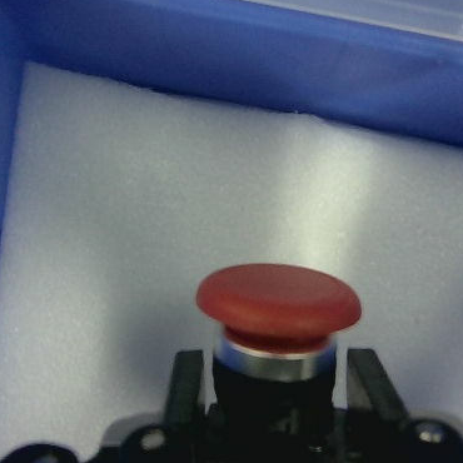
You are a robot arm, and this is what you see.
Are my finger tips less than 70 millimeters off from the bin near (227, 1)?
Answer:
no
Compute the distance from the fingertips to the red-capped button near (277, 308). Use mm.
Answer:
roughly 33 millimeters
